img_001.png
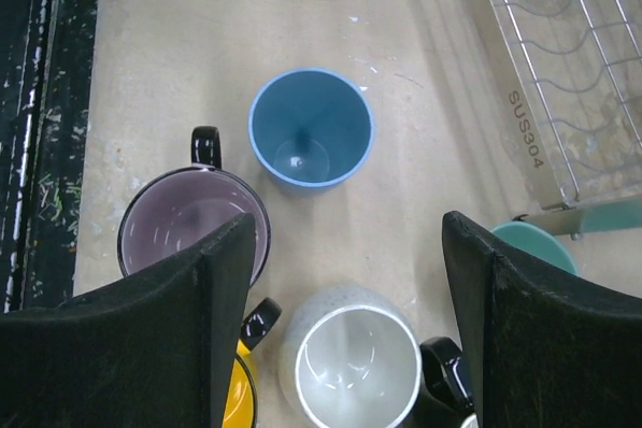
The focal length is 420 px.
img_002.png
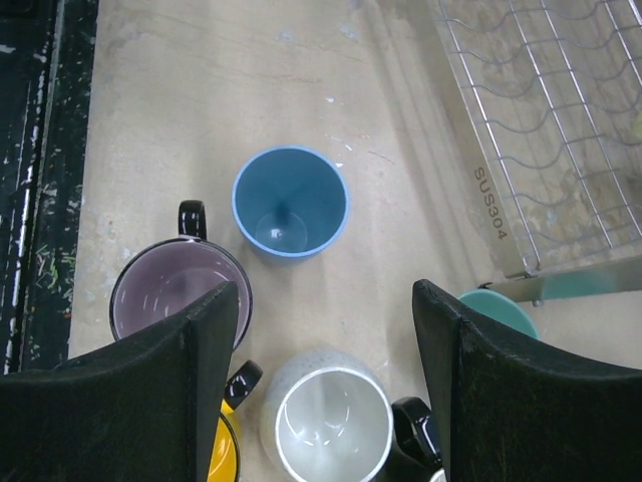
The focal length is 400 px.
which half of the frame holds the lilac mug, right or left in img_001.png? left
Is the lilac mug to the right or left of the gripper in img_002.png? left
